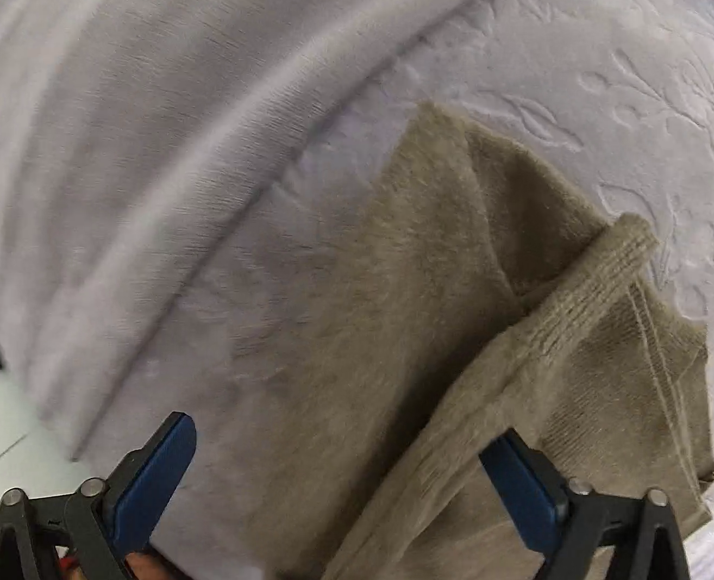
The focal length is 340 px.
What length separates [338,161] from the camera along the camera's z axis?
0.399 feet

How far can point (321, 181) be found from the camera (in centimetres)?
12.4

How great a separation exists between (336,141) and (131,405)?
0.182 metres

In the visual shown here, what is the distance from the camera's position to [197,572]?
7.80 inches

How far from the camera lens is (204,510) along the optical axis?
0.543 feet

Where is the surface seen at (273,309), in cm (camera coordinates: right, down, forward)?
(-3.5, 0.8, 13.6)

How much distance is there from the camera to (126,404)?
0.159m

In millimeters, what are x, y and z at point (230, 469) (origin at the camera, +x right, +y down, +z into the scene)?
(-69, 97, 154)

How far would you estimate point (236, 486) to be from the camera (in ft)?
0.513

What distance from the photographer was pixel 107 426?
16.8cm

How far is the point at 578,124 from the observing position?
0.107 meters

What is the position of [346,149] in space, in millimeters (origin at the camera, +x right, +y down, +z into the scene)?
(-3, -54, 120)

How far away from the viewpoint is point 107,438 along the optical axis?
6.69 inches
